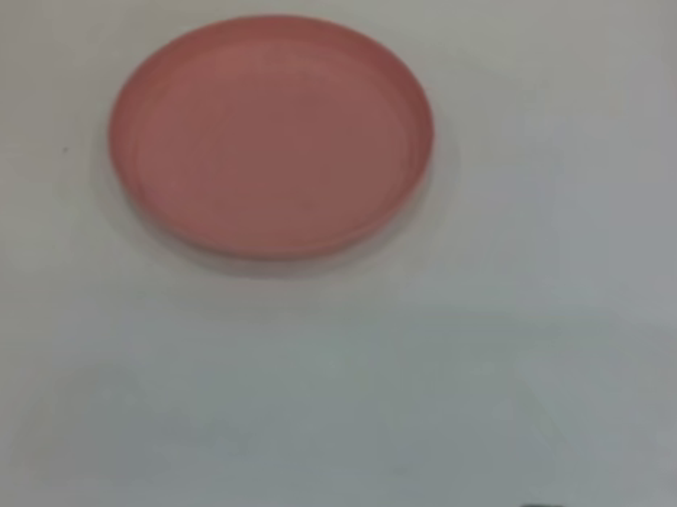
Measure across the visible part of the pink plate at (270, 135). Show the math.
Actual size: about 20.4 cm
Edge pixels: (110, 137), (432, 137)
Size in the image = 432 - 110 = 322 px
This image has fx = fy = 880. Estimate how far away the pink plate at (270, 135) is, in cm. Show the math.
Depth = focal length * actual size / size in the image = 880 * 20.4 / 322 = 55.8 cm
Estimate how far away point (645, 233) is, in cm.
53.3
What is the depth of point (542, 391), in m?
0.48
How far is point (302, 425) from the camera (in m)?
0.47
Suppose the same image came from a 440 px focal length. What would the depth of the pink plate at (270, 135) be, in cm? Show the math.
Depth = focal length * actual size / size in the image = 440 * 20.4 / 322 = 27.9 cm
